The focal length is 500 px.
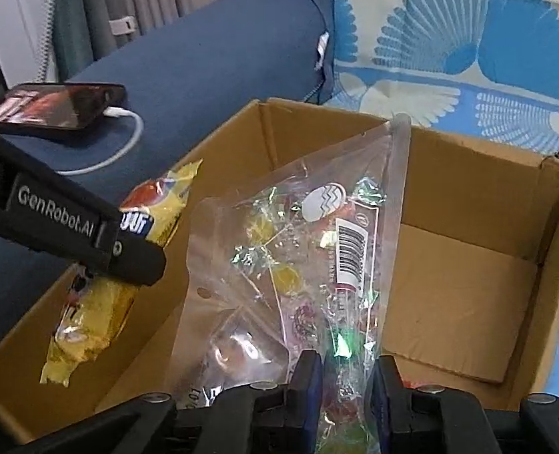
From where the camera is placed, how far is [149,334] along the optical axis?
386mm

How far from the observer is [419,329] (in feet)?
1.17

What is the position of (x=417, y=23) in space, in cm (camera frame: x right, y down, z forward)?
(17.9, -27.8, 61.7)

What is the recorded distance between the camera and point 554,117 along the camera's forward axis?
571 mm

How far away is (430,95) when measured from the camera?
2.122ft

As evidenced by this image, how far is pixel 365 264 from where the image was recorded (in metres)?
0.16

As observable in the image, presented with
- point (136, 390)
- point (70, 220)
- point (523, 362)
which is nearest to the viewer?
point (70, 220)

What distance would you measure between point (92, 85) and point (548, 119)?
0.54 metres

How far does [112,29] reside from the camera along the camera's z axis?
2.756ft

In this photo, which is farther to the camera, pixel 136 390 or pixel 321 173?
pixel 136 390

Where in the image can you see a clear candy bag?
(314,255)

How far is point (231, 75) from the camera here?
1.724 ft

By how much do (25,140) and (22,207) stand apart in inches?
13.17

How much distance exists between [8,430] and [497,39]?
657 mm

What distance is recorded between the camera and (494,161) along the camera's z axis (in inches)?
13.80

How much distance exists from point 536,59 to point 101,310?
0.60 m

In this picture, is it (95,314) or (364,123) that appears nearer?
(95,314)

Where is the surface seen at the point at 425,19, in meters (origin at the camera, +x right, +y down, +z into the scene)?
(0.188, -0.282, 0.610)
